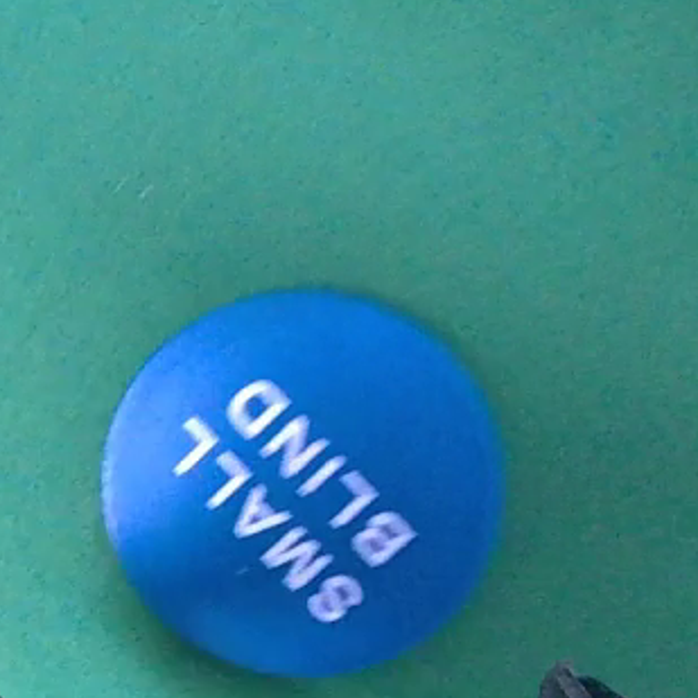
the blue disc range from camera (inches)	4.3
width (the blue disc) (inches)	2.0
